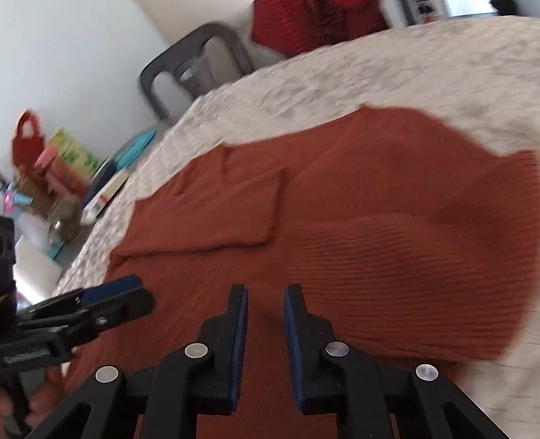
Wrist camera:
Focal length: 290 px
camera distance: the sweater seen at column 384, row 224 less than the point at column 24, row 151? (Y/N) -> Y
How far is the sweater seen at column 384, row 224 located from the point at column 24, row 151? In mm, please. Digits only. -> 941
Measure the straight-line distance from the point at column 205, row 286 to the point at column 136, row 86. In mm, please. Digits only. -> 1087
Need to know the nearer one: the point at column 158, row 232 or the point at column 205, row 286. -> point at column 205, row 286
